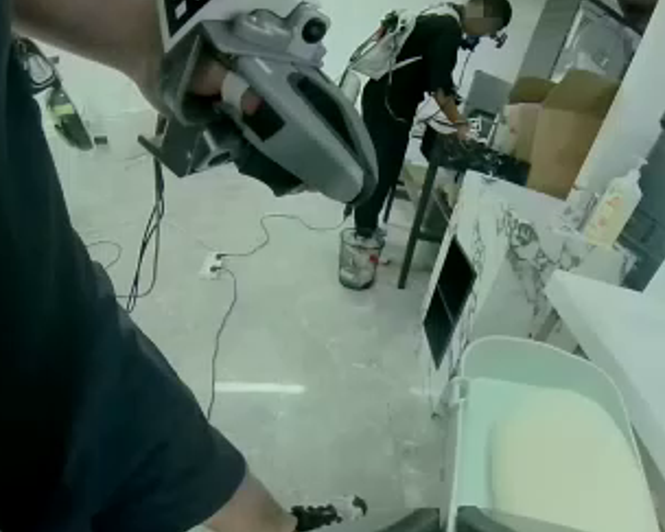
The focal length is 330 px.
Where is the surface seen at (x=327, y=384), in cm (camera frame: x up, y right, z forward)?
(-43.9, -3.6, 123.5)

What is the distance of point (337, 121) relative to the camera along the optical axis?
223 mm

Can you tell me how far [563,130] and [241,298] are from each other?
1.765 m

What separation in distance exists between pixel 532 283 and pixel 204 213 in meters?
2.145

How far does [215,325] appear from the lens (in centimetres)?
146.8

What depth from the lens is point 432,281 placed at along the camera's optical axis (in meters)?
1.298

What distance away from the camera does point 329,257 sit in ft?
6.753

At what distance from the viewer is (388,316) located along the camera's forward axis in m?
1.627

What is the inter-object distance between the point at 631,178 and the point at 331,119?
1.004 m

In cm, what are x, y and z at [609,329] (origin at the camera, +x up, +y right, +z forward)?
(-8.3, 42.5, 39.1)

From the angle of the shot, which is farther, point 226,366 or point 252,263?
point 252,263

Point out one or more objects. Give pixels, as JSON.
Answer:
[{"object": "dish", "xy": [556, 460]}]

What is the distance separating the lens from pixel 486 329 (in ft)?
2.924

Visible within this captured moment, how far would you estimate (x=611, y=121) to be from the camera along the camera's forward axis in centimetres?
117.2

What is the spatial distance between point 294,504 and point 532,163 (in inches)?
70.40

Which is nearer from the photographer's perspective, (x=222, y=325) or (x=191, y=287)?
(x=222, y=325)

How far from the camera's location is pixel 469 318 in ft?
3.036

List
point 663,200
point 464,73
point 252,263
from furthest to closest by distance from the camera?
point 464,73 → point 252,263 → point 663,200
